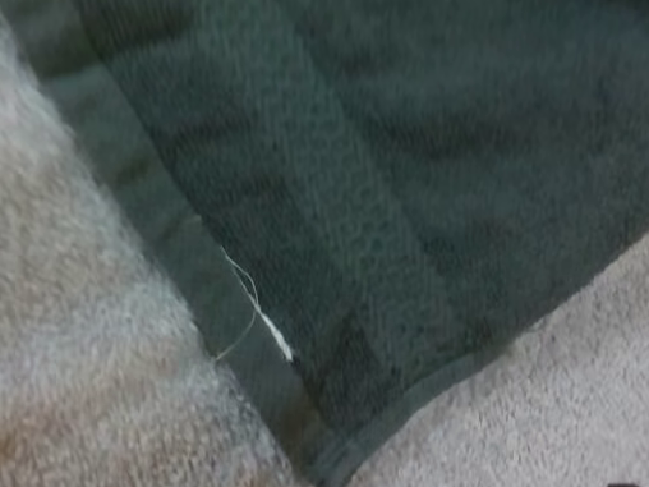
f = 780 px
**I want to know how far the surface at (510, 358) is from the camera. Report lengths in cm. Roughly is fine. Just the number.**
25

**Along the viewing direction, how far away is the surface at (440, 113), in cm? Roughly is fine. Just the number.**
15

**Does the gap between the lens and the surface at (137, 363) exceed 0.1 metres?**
Yes.

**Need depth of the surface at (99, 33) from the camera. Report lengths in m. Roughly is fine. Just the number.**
0.22

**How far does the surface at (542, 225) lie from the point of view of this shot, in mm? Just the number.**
218

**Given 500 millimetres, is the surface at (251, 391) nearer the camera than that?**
Yes.

